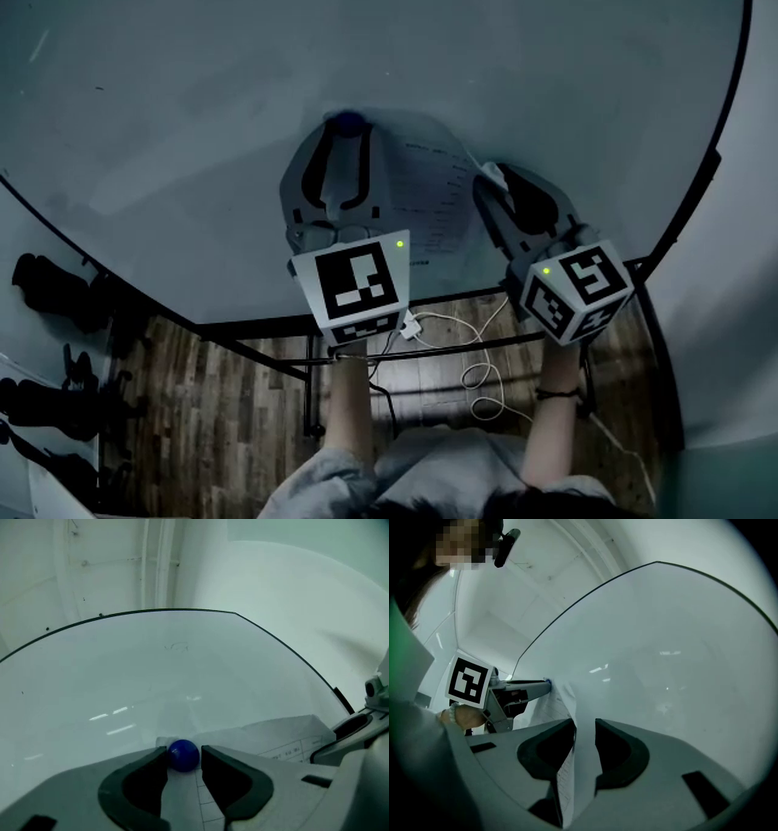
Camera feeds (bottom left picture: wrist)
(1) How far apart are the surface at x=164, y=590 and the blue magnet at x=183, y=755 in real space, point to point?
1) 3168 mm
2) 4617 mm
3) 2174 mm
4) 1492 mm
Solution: 3
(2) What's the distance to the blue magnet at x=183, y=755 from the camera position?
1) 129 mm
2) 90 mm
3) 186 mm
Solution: 2
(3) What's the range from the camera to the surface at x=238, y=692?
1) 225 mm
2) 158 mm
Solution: 2
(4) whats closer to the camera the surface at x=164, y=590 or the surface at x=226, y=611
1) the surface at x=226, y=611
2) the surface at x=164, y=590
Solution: 1
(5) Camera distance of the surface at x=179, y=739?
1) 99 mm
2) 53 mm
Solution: 1
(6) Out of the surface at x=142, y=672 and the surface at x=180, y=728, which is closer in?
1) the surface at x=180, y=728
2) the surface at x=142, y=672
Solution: 1
